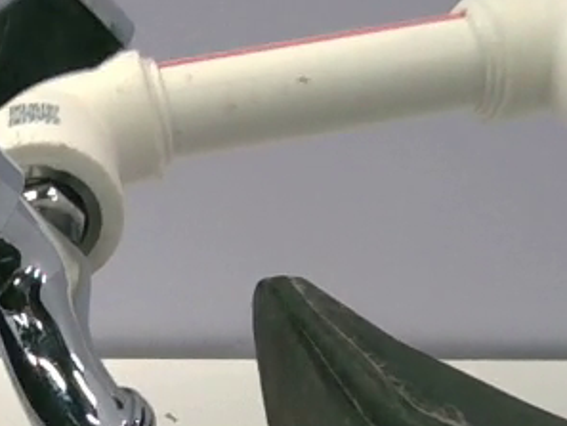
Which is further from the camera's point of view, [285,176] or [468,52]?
[285,176]

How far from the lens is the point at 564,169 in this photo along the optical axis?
60.4 centimetres

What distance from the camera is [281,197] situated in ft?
2.041

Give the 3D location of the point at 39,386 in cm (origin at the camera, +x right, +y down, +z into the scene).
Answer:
(-4.2, 3.0, 13.8)

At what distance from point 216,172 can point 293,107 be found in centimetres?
39.6

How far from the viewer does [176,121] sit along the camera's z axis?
0.215 metres

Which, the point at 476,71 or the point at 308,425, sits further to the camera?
the point at 476,71

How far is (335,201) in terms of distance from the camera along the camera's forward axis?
622 millimetres

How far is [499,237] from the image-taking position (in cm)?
63.5

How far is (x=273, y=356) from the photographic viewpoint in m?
0.139

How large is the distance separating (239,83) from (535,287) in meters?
0.489

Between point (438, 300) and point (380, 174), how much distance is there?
0.121m

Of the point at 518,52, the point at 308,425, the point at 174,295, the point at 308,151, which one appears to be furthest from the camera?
the point at 174,295

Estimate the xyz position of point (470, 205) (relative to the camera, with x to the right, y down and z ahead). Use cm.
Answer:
(12.7, -0.6, 62.1)

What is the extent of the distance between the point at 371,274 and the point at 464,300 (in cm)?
7.3

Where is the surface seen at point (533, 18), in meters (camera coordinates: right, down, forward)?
(0.063, -0.051, 0.230)

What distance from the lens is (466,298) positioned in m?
0.667

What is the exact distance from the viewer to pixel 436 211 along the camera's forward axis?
0.624 m

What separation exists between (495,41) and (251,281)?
455mm

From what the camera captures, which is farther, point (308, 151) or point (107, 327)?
point (107, 327)

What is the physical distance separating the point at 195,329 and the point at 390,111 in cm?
49.4

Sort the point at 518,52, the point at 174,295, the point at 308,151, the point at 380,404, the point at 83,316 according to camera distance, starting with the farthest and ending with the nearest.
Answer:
the point at 174,295 > the point at 308,151 > the point at 518,52 > the point at 83,316 > the point at 380,404

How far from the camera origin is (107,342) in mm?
707
